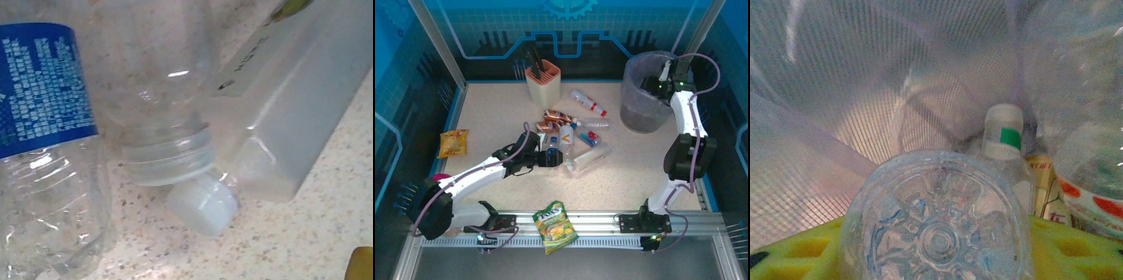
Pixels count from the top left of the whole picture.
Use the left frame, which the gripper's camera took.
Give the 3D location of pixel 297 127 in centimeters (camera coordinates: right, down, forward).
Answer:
(5.2, -0.6, 19.8)

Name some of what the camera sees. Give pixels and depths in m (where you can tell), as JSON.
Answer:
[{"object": "blue-labelled clear bottle", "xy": [10, 94]}, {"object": "white cap", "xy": [203, 205], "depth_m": 0.183}]

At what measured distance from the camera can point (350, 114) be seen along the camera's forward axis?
320 millimetres

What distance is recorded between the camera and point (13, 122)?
12.0 centimetres

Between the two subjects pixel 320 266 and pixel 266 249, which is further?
pixel 320 266

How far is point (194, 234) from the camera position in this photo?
9.05 inches

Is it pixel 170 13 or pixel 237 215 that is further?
pixel 237 215

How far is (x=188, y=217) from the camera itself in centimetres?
18.9

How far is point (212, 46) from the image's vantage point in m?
0.18

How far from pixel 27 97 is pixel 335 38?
0.547 feet

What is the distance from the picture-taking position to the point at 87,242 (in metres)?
0.14

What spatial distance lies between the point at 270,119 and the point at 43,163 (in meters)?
0.11

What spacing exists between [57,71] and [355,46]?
169mm

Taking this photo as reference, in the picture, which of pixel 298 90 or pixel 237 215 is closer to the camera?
pixel 298 90

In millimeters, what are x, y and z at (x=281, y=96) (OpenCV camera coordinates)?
(44, -21, 195)

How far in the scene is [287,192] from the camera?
0.20 meters

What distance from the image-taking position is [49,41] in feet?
0.43

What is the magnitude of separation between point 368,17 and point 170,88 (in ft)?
0.45
